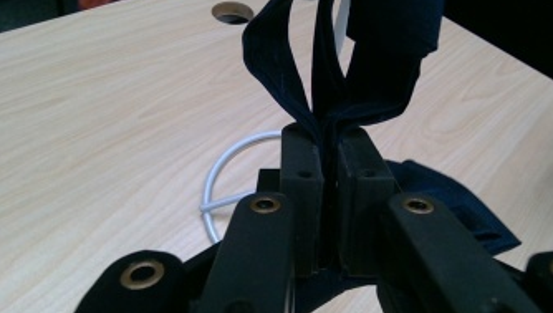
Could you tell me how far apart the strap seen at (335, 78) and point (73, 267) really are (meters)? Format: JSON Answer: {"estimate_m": 0.213}
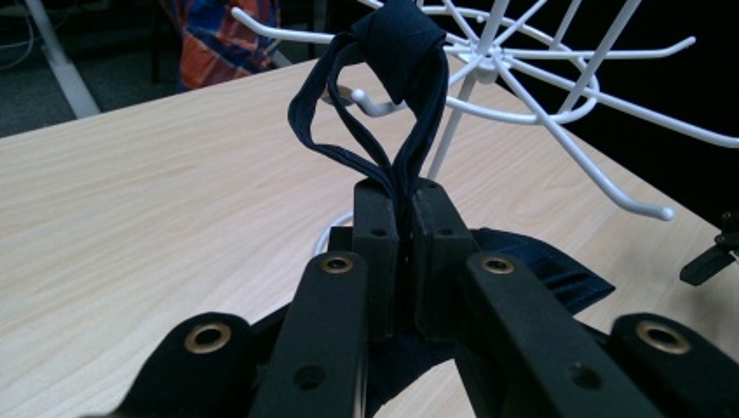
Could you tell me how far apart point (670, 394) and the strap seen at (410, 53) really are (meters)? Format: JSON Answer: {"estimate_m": 0.087}
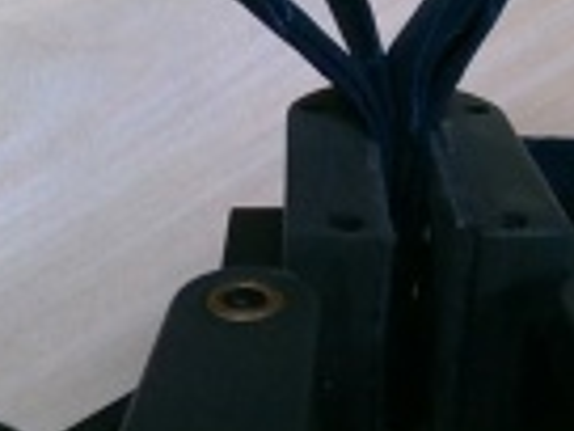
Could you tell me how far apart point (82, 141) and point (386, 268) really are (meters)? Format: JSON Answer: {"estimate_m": 0.111}
